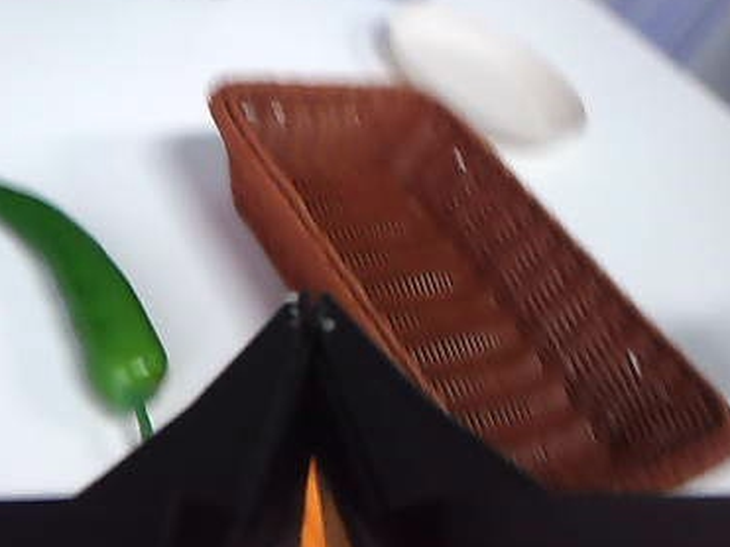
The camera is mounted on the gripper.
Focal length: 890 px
remaining fingertip advance to the green cucumber at [69, 272] = 0.239 m
end effector tip to the basket at [473, 264] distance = 0.417 m
hand lateral shift for the green cucumber at [69, 272] = 0.107 m left
